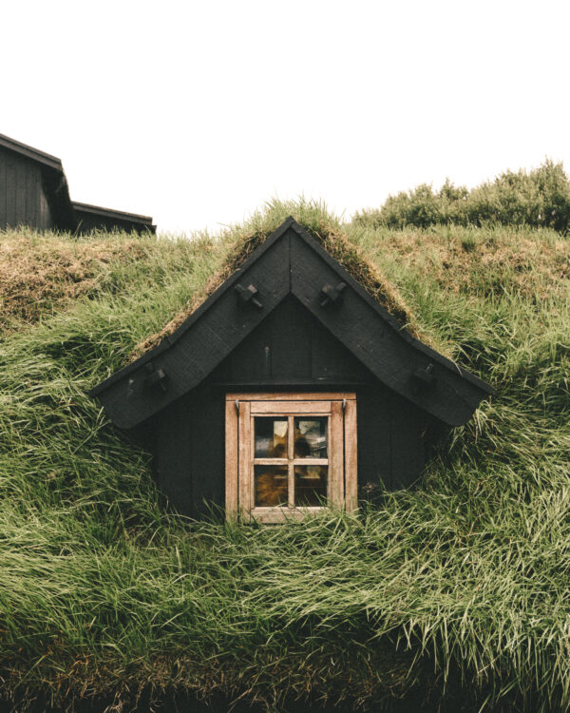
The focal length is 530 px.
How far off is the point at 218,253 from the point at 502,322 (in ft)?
9.67

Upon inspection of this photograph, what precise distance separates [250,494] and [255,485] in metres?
0.09

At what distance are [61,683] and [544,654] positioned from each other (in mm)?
2631

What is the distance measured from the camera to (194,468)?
3.71 metres

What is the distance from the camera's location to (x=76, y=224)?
14.8 m

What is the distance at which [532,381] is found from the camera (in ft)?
15.6

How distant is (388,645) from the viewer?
9.84 ft

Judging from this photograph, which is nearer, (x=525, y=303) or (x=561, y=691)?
(x=561, y=691)

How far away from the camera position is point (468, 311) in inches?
217

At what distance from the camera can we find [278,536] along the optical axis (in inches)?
138

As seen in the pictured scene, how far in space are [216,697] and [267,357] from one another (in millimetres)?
2040

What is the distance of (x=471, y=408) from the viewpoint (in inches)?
134

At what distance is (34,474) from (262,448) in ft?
5.77

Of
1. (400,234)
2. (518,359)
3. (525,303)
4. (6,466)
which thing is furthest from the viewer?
(400,234)

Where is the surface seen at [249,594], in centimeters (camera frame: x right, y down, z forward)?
(-21, 141, 313)

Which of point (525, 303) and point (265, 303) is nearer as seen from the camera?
point (265, 303)

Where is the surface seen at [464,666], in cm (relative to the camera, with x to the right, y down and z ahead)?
(96, 166, 284)

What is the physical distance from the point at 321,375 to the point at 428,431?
1.07 meters

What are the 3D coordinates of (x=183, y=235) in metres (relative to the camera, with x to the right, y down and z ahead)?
(-1.51, -1.80, 7.88)

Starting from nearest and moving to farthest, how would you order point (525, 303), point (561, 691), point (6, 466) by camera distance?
point (561, 691) → point (6, 466) → point (525, 303)

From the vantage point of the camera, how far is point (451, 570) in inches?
125

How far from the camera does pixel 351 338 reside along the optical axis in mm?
3455

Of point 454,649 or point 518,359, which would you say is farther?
point 518,359
